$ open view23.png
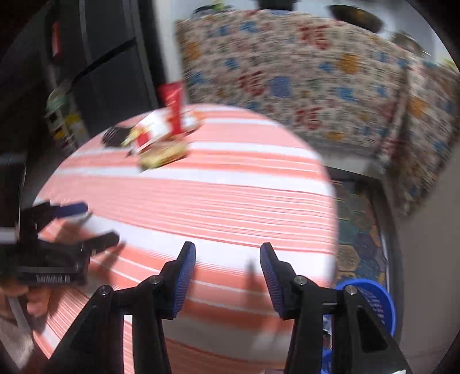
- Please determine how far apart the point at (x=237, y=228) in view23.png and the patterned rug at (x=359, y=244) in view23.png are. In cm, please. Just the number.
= 72.3
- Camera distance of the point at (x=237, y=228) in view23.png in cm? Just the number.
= 18.8
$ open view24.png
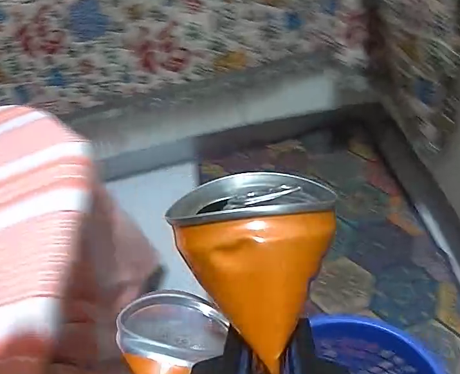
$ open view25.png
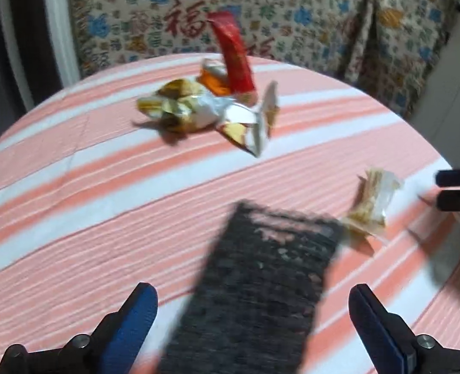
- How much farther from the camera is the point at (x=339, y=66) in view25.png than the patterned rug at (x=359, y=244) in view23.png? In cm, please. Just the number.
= 34.3
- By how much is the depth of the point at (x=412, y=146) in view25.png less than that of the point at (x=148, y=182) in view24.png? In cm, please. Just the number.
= 75.0
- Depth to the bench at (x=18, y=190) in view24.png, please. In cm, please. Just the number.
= 34.9
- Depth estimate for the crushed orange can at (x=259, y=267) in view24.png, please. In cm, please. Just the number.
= 10.0
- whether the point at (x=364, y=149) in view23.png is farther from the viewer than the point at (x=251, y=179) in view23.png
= yes
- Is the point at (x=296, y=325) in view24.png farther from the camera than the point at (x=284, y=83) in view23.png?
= no
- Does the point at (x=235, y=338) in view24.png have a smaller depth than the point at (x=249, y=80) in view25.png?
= yes
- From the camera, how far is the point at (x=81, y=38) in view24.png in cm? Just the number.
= 75.6
